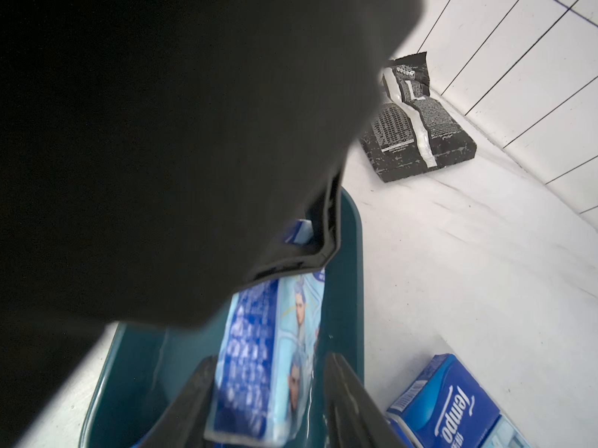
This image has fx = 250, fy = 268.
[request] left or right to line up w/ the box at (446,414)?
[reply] Easy: right.
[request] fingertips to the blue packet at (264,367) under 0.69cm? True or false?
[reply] false
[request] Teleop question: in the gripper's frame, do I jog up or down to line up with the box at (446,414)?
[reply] Move the gripper down.
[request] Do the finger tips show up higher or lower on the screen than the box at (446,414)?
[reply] The finger tips are higher in the photo.
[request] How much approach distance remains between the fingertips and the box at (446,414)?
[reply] 5cm in the pointing direction.
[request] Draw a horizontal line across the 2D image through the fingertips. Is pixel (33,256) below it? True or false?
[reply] False.
